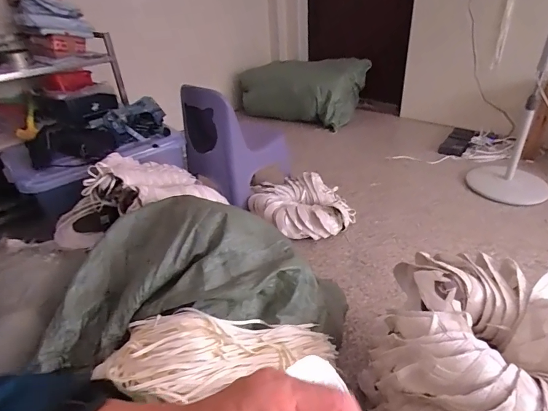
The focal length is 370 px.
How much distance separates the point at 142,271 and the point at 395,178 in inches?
54.34

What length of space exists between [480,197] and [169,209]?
1.409 m

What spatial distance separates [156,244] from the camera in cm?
95.5

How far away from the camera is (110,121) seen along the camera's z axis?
151.1cm

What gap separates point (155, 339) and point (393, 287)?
79.3 centimetres

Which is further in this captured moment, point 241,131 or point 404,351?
point 241,131

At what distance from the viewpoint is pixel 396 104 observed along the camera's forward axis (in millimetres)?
2465

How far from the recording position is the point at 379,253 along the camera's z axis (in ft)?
4.660

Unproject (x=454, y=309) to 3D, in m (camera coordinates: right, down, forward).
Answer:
(0.370, 0.212, 0.726)

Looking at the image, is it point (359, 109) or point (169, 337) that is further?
point (359, 109)

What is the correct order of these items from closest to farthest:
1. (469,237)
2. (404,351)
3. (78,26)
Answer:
(404,351) → (469,237) → (78,26)

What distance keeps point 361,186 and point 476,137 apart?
87.2cm

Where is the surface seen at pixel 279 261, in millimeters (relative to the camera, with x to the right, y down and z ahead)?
(14, 129, 841)

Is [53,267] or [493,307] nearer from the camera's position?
[493,307]

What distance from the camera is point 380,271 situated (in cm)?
129.3

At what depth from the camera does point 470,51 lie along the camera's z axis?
2.115 m

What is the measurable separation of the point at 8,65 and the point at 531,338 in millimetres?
2284

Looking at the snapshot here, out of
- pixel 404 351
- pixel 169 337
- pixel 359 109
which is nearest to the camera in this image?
pixel 404 351

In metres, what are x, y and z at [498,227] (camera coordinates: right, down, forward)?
(0.916, 0.089, 1.429)

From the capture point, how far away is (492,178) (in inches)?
67.60

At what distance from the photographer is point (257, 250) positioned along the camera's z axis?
2.846 feet

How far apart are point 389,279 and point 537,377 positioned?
2.182 feet

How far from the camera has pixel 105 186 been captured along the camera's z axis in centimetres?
117.4
